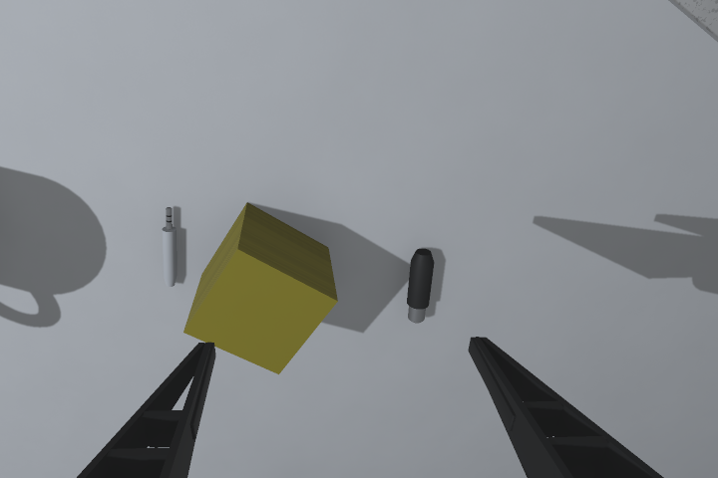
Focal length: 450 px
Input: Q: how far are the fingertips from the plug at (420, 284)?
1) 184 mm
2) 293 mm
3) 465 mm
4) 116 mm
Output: 1) 184 mm
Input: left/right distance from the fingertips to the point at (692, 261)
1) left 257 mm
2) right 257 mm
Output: 2) right 257 mm
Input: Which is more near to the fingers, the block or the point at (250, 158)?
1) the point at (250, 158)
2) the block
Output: 2) the block
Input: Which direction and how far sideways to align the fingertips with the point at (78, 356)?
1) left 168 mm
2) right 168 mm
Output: 1) left 168 mm
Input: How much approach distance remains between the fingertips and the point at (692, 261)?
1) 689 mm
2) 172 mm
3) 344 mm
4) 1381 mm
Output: 2) 172 mm
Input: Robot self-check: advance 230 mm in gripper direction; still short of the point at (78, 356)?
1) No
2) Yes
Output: 1) No
